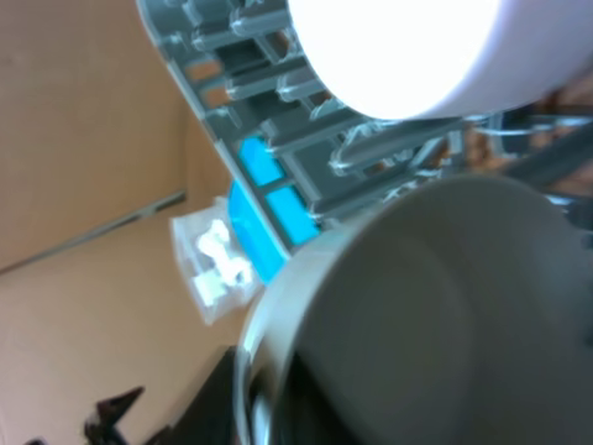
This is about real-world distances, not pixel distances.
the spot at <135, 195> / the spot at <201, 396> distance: 1015 millimeters
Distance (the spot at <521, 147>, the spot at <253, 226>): 493 millimeters
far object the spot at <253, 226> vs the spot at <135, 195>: the spot at <135, 195>
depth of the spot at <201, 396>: 67 millimeters
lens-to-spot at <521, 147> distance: 208 millimeters
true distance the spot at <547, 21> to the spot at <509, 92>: 29 millimeters
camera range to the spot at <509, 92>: 136 millimeters
